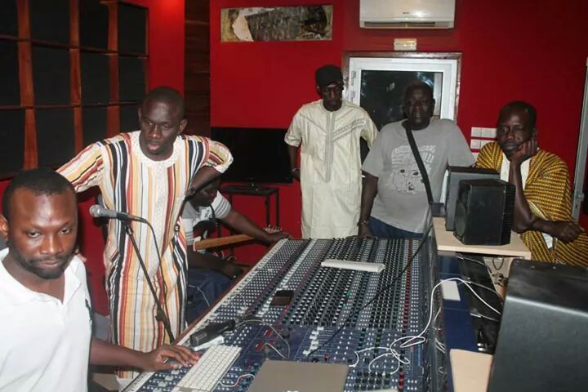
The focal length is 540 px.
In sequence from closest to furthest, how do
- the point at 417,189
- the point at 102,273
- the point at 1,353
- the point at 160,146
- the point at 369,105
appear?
the point at 1,353
the point at 160,146
the point at 417,189
the point at 102,273
the point at 369,105

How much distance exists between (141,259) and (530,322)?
1707 millimetres

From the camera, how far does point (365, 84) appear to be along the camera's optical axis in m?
6.02

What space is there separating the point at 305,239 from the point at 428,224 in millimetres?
707

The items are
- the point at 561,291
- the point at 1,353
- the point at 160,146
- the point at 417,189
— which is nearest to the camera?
the point at 561,291

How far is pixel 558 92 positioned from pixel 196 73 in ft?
12.9

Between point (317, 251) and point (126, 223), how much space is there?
1.03 m

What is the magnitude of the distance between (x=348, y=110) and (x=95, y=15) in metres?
2.26

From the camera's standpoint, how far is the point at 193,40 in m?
6.21

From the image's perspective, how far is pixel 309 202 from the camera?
4.62m

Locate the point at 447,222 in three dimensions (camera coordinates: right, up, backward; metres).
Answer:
(0.71, -0.12, -2.48)

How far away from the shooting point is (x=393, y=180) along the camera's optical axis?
3.98m

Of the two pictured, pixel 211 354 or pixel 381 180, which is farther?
pixel 381 180

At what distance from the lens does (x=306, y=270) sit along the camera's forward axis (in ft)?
8.44

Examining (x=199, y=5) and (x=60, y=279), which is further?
(x=199, y=5)

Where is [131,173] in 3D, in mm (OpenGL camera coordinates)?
(-737, 102, -2445)

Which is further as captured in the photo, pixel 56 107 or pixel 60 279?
pixel 56 107

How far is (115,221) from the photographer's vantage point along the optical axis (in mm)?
2455

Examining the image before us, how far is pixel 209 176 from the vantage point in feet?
9.73

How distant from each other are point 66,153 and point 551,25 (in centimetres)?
479

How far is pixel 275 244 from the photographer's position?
3.04 metres

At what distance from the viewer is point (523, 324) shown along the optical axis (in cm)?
103

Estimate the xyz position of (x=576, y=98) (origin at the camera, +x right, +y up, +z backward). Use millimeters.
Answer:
(2894, 998, -5531)
